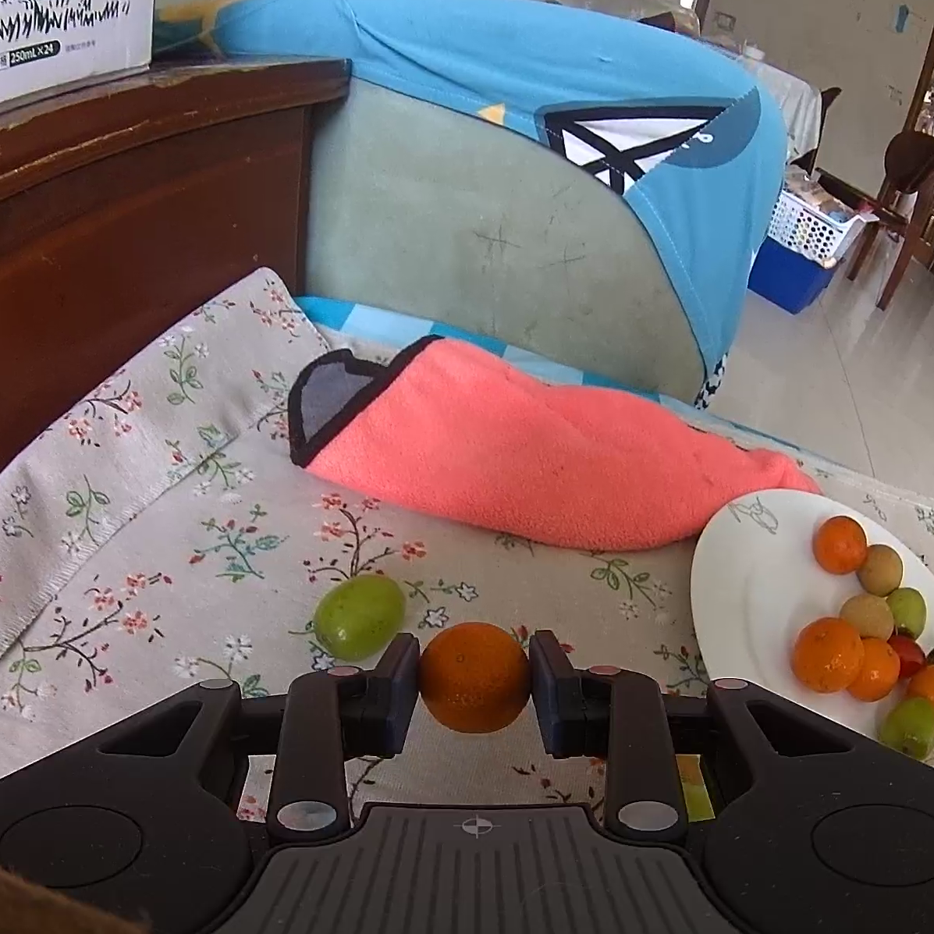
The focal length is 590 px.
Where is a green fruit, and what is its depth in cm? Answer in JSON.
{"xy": [359, 616], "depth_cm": 20.0}
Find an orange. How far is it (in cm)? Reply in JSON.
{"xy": [471, 672], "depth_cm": 13.2}
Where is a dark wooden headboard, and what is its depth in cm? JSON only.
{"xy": [25, 250], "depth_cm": 17.2}
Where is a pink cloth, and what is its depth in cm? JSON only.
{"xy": [467, 440], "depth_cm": 27.6}
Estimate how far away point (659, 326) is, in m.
0.371
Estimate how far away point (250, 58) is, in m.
0.285
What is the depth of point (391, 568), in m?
0.245
